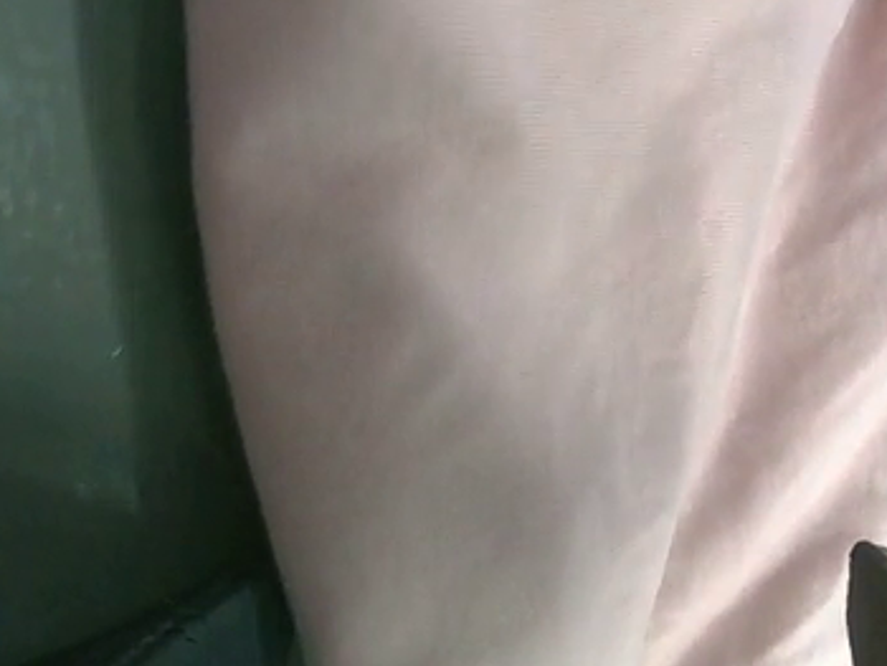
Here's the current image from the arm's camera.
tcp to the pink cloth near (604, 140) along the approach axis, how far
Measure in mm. 42 mm
